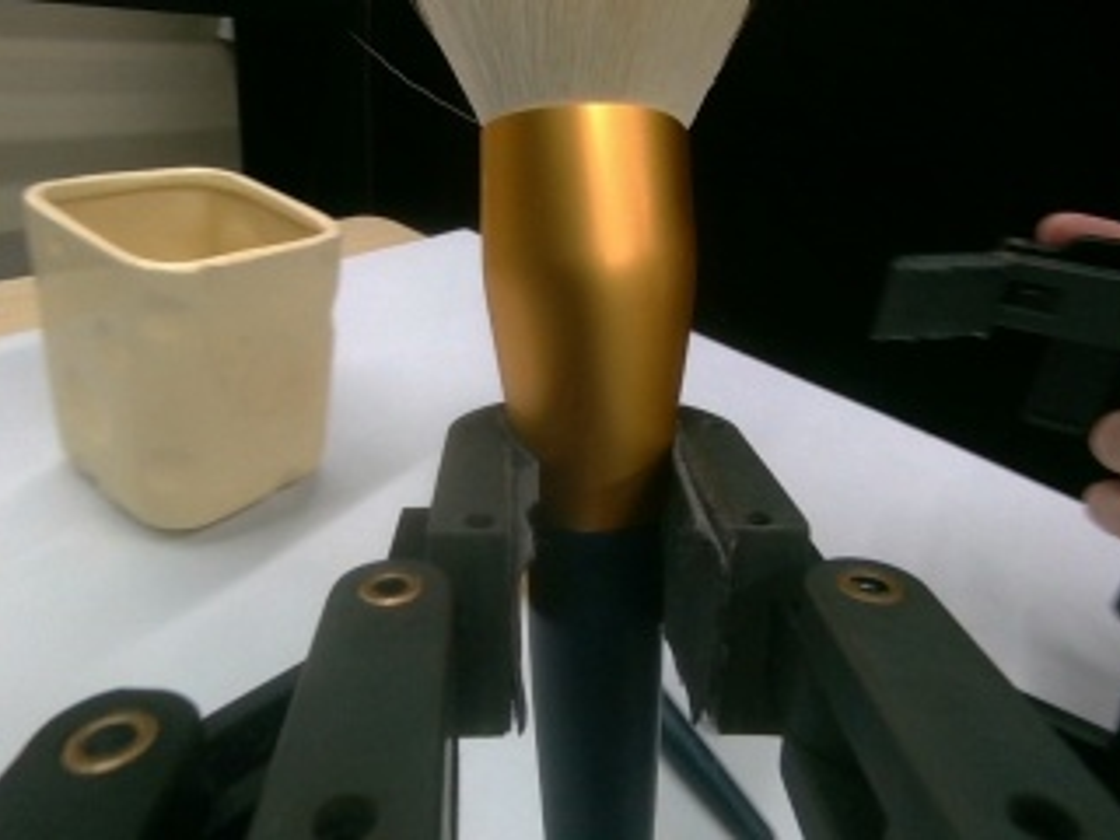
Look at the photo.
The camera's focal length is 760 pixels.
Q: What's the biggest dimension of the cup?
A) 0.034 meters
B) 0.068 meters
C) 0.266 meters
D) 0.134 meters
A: D
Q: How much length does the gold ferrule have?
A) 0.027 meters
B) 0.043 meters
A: B
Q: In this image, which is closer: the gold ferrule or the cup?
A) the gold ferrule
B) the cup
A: A
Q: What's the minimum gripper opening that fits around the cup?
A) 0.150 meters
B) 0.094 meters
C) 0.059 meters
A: B
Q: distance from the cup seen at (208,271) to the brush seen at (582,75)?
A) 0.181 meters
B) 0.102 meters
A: A
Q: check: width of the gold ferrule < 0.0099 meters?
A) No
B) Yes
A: A
